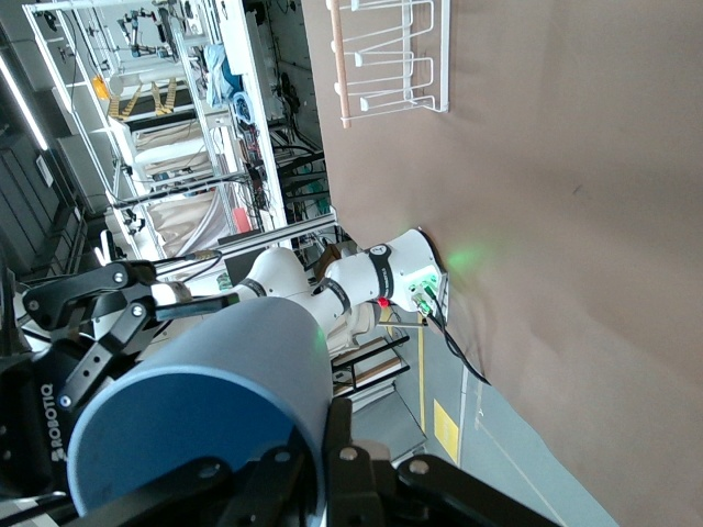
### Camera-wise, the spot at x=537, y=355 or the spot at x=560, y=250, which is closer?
In the comparison between the spot at x=537, y=355 and the spot at x=560, y=250, the closer to the camera is the spot at x=560, y=250.

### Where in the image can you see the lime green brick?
I can't see the lime green brick here.

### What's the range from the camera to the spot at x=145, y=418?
The spot at x=145, y=418 sits 159 mm from the camera.

